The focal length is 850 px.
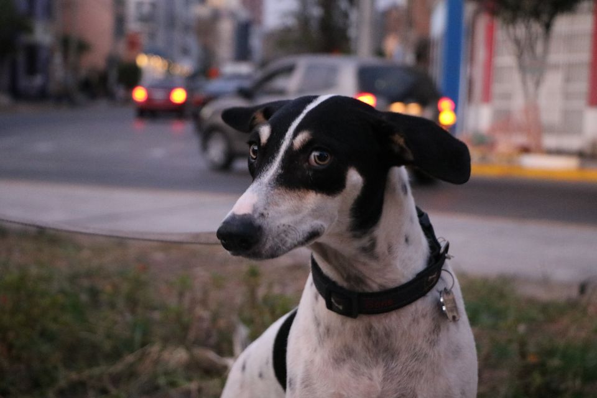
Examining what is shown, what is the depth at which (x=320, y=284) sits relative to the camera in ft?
8.64

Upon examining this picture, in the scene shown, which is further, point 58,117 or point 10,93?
point 10,93

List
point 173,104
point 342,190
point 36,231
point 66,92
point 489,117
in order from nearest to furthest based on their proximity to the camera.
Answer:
1. point 342,190
2. point 36,231
3. point 489,117
4. point 173,104
5. point 66,92

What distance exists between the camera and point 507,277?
19.2ft

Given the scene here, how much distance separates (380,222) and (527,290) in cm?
335

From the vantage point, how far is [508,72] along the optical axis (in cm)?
2011

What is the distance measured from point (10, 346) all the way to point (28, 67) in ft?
171

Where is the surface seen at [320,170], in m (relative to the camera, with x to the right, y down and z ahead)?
(0.06, -0.08, 2.44)

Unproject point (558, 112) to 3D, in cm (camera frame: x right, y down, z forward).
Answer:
(579, -193, 1883)

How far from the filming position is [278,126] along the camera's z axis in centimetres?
258

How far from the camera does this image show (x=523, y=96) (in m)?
18.8

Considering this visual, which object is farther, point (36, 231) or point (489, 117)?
point (489, 117)

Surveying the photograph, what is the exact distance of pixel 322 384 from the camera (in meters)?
2.51

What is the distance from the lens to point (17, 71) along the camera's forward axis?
163ft

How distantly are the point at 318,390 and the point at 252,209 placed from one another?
1.96ft

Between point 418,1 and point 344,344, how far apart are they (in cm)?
3932

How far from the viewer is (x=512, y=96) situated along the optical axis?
2005cm

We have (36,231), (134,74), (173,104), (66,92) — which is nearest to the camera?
(36,231)

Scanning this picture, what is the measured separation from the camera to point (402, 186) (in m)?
2.62

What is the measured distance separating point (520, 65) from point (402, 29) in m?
34.7

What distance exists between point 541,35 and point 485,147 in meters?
2.74

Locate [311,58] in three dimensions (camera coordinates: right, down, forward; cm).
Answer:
(20, -225, 1352)
